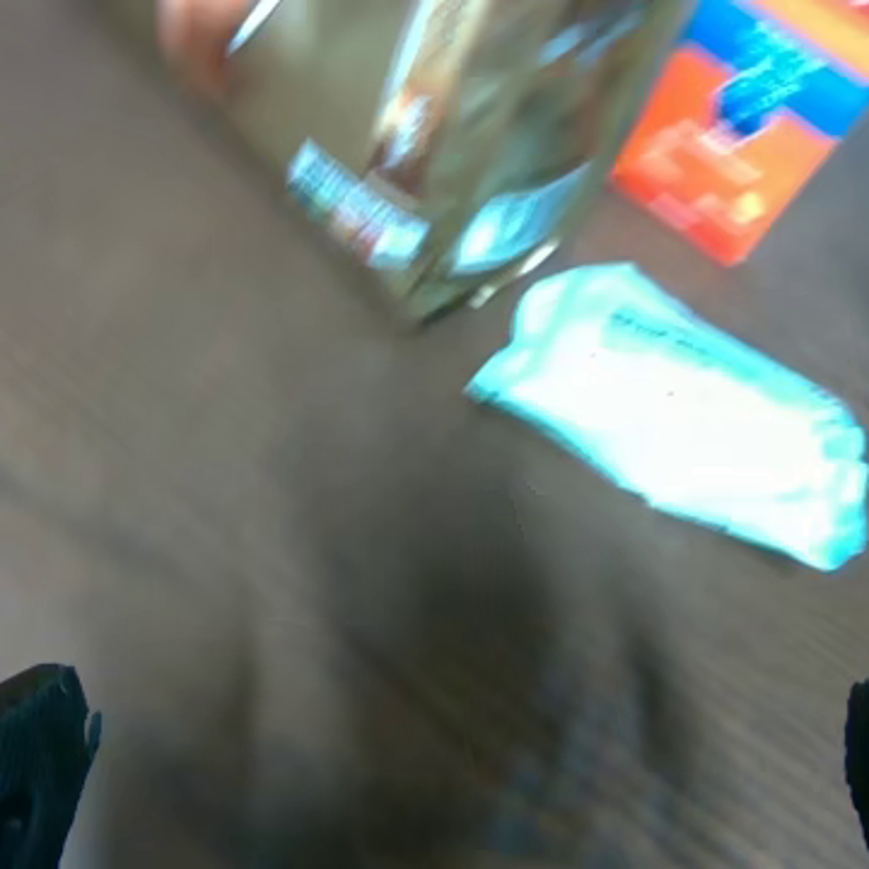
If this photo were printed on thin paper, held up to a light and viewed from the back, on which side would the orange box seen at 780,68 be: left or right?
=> Left.
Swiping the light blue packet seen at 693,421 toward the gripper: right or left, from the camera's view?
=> Left.
